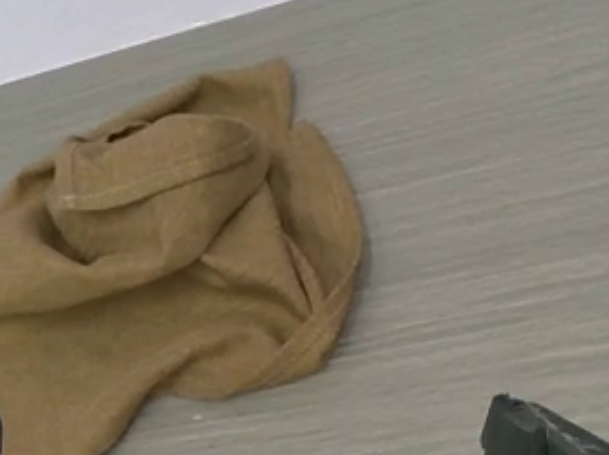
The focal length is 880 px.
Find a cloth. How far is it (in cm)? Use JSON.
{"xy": [177, 253], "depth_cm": 45.9}
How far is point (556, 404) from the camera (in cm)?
40.5
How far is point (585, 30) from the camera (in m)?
0.522
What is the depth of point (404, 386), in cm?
43.7
